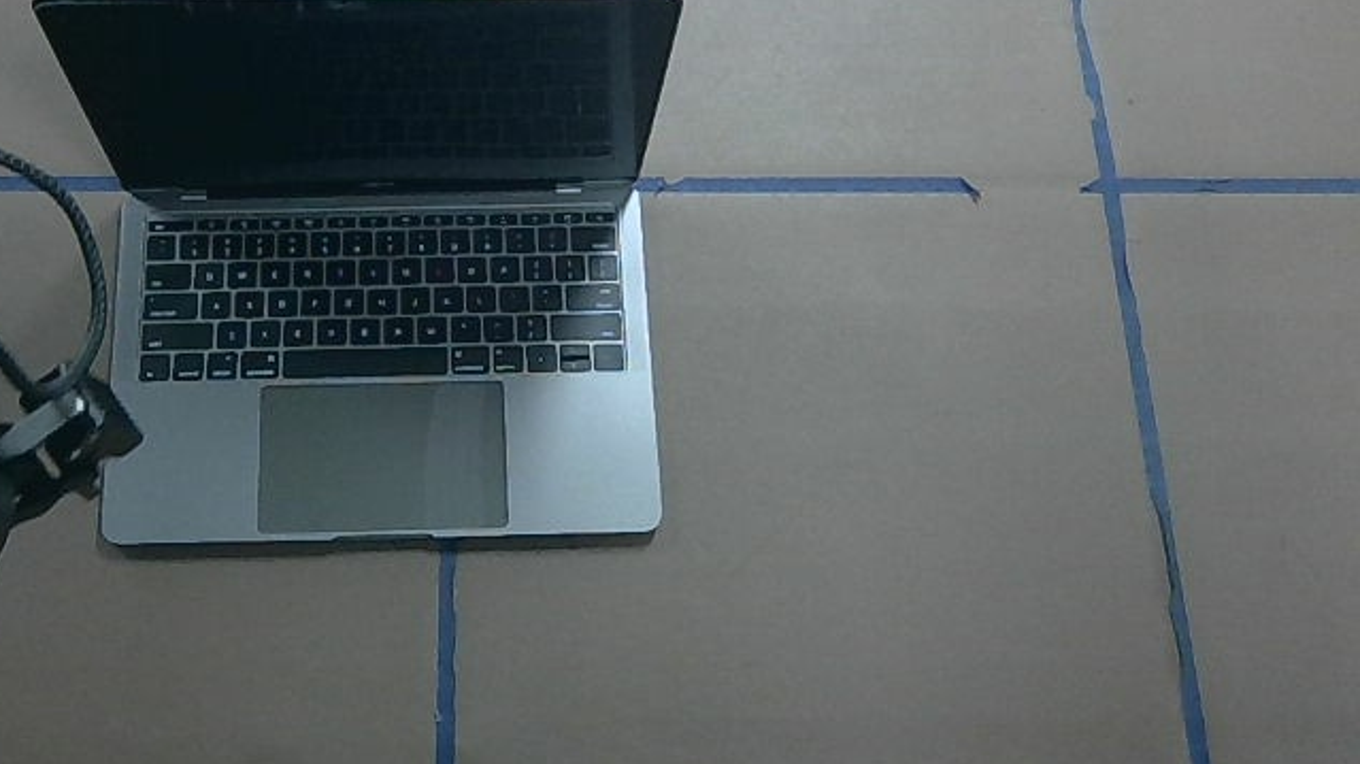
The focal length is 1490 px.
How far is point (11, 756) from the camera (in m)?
0.78
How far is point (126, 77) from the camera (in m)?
0.91
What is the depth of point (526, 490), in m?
0.82
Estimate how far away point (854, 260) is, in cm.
88.5
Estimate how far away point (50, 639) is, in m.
0.80
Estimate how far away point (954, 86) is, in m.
0.93
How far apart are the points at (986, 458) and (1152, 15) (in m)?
0.32
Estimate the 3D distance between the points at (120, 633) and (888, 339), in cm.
46.3
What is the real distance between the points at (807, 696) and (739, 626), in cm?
5.0
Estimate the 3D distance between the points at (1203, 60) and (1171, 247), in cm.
13.4
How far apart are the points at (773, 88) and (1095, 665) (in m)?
0.39
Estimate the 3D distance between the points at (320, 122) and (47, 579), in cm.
31.0
